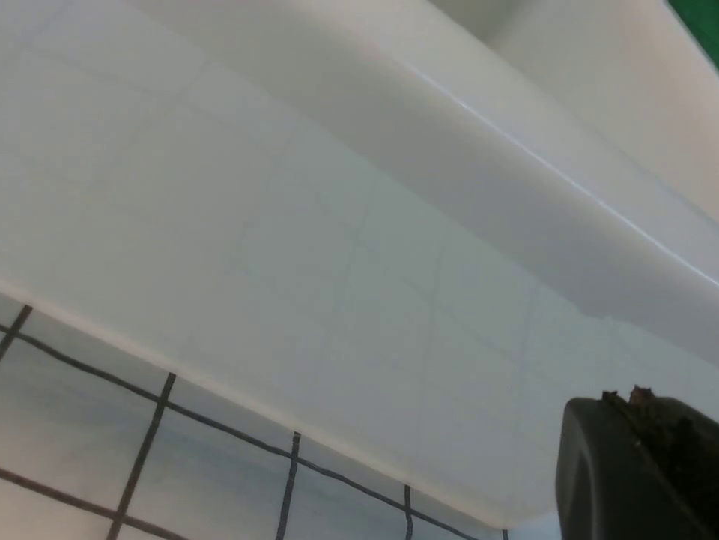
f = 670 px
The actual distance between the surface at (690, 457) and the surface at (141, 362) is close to 19.0 centimeters.
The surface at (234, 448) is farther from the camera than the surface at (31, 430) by 3.3 centimeters.
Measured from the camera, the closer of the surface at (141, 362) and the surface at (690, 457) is the surface at (690, 457).
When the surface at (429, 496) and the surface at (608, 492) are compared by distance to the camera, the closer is the surface at (608, 492).
